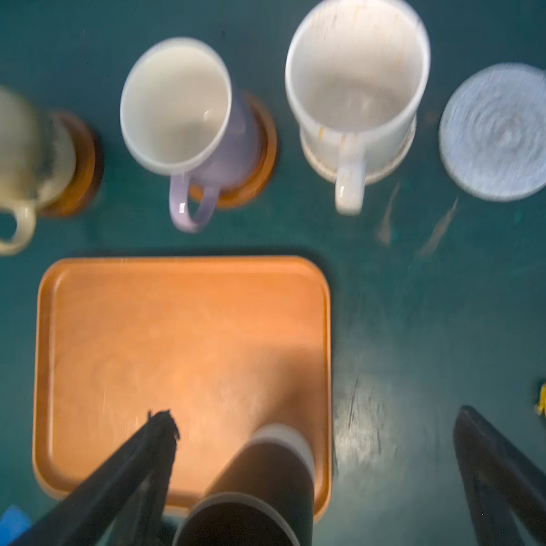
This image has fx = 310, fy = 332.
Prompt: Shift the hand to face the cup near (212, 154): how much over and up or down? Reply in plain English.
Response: 66 mm left and 47 mm up to line up with the cup near (212, 154).

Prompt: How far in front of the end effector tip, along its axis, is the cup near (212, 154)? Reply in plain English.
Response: 167 mm in the pointing direction.

